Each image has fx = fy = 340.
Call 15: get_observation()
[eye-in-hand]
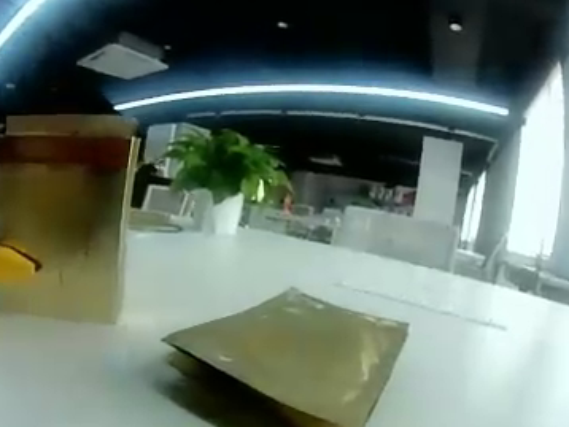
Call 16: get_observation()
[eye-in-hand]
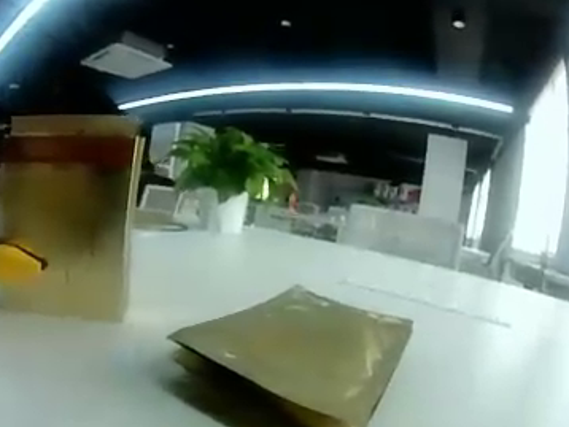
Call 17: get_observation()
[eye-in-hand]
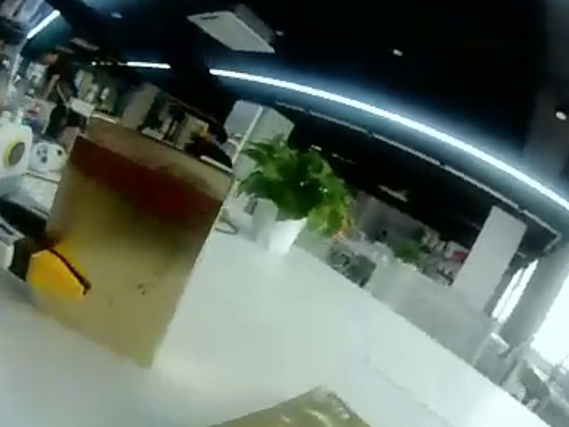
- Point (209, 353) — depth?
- 31 cm
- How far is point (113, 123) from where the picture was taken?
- 21 cm
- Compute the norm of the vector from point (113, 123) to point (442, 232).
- 577 cm
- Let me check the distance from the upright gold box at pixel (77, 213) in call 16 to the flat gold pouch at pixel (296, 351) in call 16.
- 20 cm
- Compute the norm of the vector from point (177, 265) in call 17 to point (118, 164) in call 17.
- 9 cm
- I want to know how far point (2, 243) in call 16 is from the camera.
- 21 cm
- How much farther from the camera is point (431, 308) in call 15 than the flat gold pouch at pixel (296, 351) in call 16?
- 28 cm
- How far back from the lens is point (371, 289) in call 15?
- 54 cm
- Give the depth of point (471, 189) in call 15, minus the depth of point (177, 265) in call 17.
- 472 cm
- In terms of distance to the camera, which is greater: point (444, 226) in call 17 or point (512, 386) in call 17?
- Point (444, 226) in call 17
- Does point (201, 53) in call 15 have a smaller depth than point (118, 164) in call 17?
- No
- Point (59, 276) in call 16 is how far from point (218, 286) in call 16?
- 21 cm
